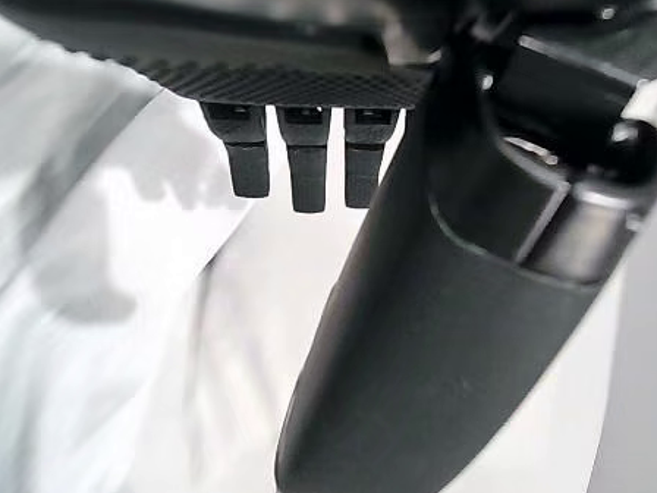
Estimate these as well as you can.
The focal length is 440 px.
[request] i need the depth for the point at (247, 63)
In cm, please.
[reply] 6 centimetres
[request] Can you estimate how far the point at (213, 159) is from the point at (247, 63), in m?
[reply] 0.26 metres
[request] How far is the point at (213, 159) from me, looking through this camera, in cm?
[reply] 32 centimetres
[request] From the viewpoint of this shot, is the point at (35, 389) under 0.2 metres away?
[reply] nope
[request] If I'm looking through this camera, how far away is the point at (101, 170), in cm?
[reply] 26 centimetres
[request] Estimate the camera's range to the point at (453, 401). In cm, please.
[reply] 6 centimetres
